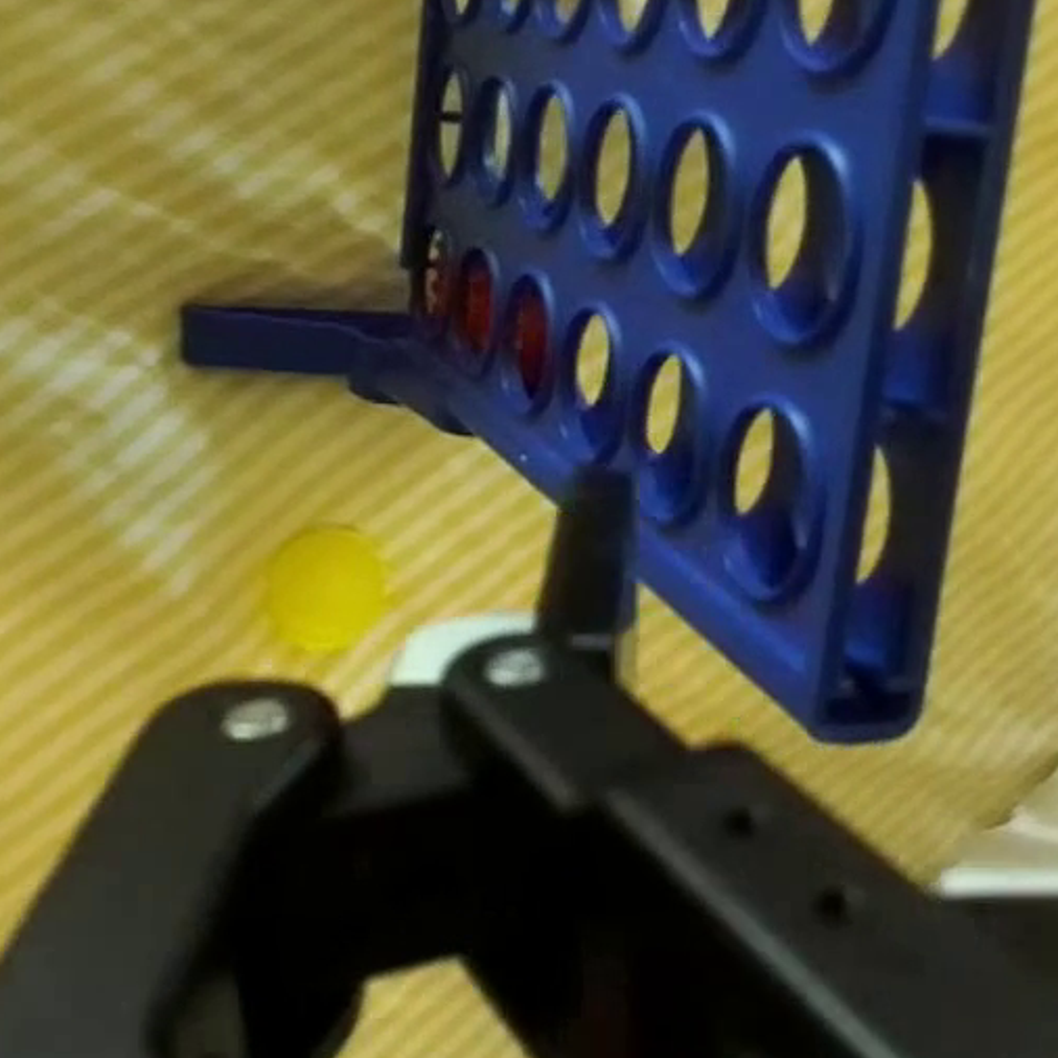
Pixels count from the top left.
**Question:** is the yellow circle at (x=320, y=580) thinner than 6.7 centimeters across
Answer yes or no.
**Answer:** yes

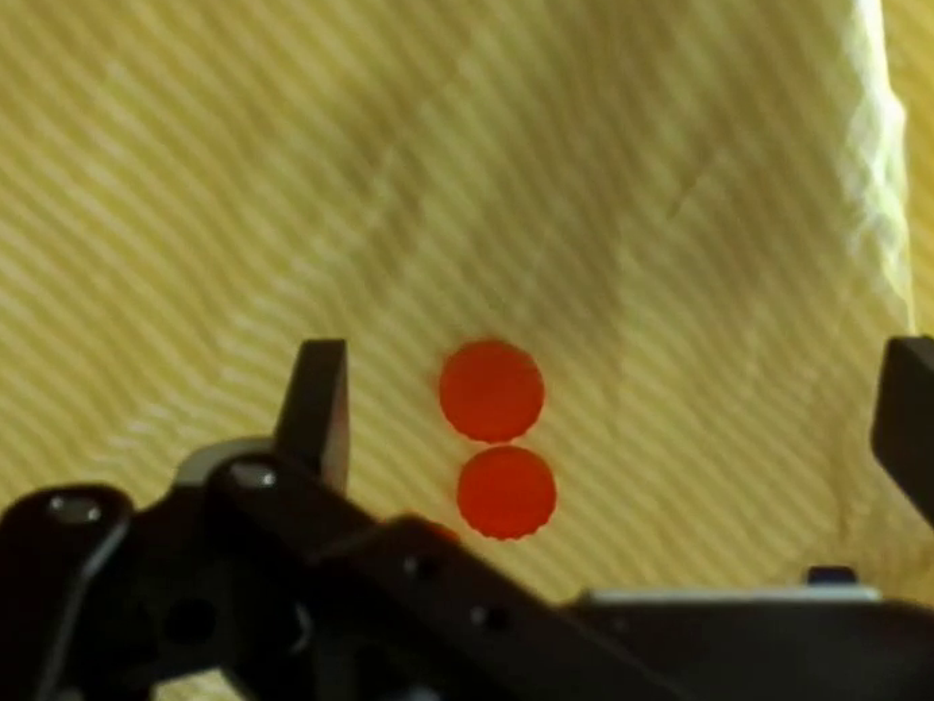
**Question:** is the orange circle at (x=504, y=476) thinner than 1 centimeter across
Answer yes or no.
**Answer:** no

